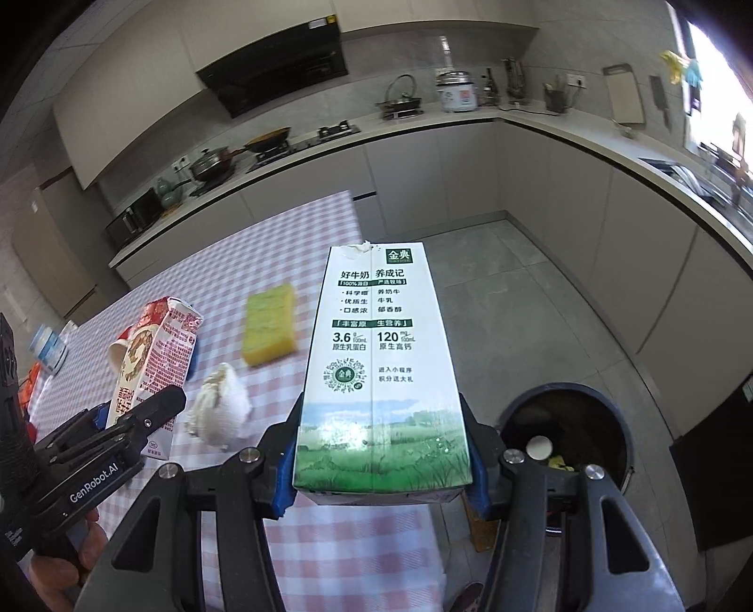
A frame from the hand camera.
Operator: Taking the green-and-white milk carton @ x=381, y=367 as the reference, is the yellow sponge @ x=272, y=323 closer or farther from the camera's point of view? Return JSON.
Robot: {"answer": "farther"}
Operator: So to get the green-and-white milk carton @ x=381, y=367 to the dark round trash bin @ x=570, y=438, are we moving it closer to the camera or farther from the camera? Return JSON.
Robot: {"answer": "farther"}
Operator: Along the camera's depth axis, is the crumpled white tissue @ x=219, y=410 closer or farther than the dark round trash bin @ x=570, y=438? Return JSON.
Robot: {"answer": "closer"}
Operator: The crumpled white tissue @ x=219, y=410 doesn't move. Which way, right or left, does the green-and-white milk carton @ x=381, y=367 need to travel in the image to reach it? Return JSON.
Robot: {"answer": "left"}
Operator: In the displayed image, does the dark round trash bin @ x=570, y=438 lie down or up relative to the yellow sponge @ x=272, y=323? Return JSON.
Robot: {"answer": "down"}
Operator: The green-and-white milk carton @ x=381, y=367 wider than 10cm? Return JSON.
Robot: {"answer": false}
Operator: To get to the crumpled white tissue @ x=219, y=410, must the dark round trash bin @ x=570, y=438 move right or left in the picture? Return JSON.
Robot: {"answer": "left"}
